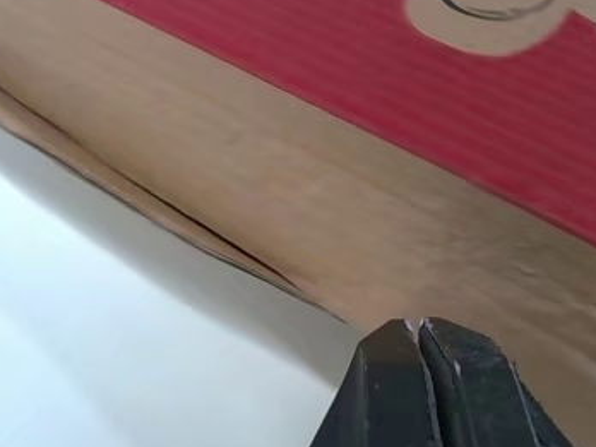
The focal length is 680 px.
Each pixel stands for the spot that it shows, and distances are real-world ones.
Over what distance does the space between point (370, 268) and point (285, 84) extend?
3.6 centimetres

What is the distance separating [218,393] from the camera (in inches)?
6.58

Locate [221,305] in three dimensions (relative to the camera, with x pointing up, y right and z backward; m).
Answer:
(-0.021, -0.019, -0.176)

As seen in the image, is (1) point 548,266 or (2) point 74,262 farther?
(2) point 74,262

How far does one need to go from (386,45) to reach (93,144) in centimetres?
7.8

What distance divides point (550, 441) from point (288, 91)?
7.6 centimetres

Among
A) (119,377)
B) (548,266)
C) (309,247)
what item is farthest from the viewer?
(119,377)

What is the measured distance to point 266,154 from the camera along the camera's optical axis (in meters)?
0.132

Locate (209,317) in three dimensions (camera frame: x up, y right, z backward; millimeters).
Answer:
(-24, -22, -175)

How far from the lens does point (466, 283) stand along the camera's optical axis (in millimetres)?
112

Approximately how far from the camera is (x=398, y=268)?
0.396 feet

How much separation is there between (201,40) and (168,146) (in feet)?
0.092

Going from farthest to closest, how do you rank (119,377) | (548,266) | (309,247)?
(119,377)
(309,247)
(548,266)

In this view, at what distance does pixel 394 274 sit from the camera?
0.122 meters

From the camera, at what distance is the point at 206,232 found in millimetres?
155

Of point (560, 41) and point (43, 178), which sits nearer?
point (560, 41)

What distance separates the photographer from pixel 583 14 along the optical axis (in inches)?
5.05

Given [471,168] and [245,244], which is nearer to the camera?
[471,168]

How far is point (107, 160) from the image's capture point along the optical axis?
16.6 centimetres

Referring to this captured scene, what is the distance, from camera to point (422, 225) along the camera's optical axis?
11.3 centimetres

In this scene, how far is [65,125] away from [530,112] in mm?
111

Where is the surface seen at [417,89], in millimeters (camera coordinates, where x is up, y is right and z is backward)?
(23, 21, -118)

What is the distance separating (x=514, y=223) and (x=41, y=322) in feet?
0.397
